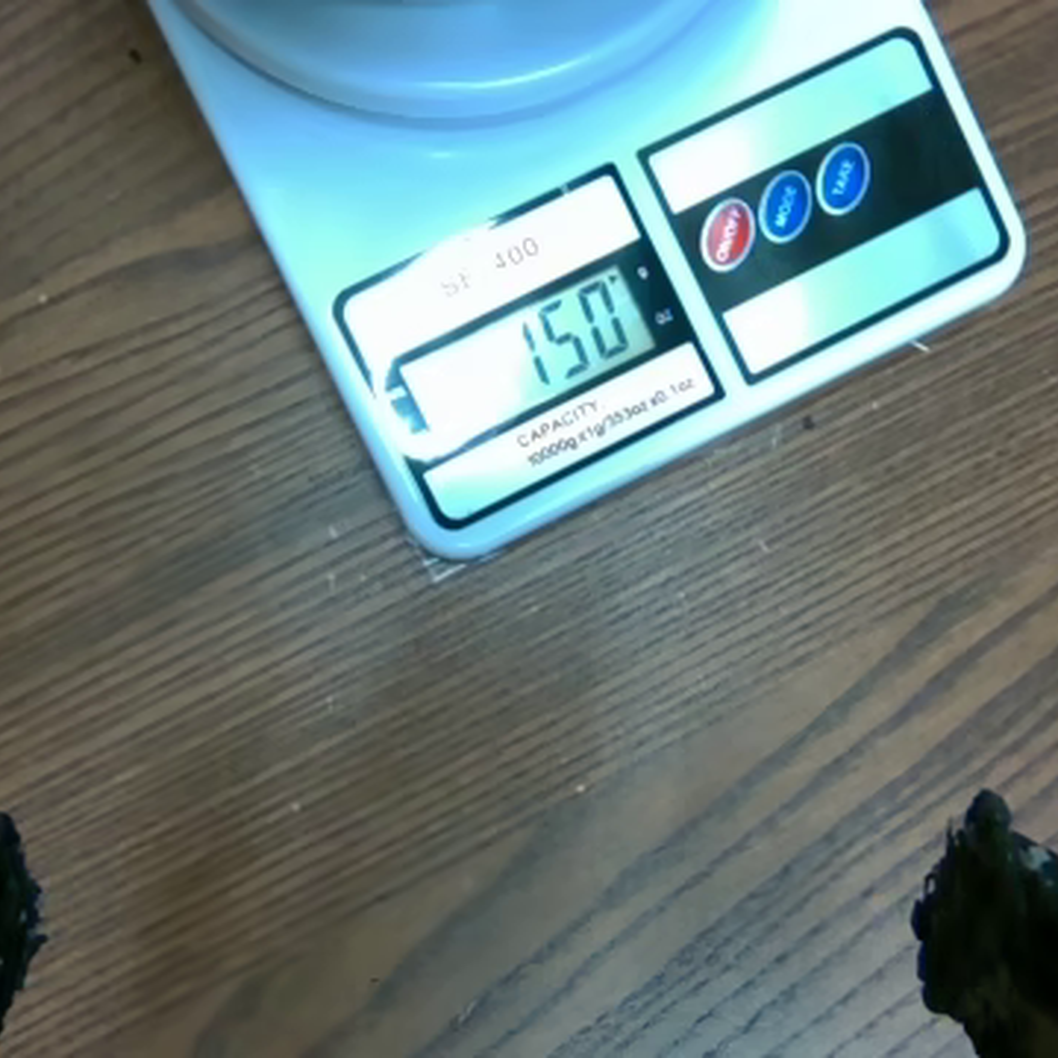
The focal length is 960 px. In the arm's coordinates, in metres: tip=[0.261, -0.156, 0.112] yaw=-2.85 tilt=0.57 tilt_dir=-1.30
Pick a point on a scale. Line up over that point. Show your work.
Scale: pixel (624, 207)
Going straight down, the gripper lands at: (488, 743)
Offset right in the picture ≈ 0.028 m
Offset up in the picture ≈ 0.116 m
Picture right, in the arm's axes = (cos(yaw), sin(yaw)) = (cos(-2.85), sin(-2.85)) = (-0.958, -0.287)
Picture up, in the arm's axes = (-sin(yaw), cos(yaw)) = (0.287, -0.958)
Move = offset right · picture right + offset up · picture up = 0.028 · (-0.958, -0.287) + 0.116 · (0.287, -0.958) = (0.006, -0.119) m
Goal = tip + move = (0.261, -0.156) + (0.006, -0.119) = (0.267, -0.275) m
Length of the move = √(0.006² + (-0.119)²) = 0.119 m
Lined up already (within 0.02 m)? 0.119 ≥ 0.02, so no
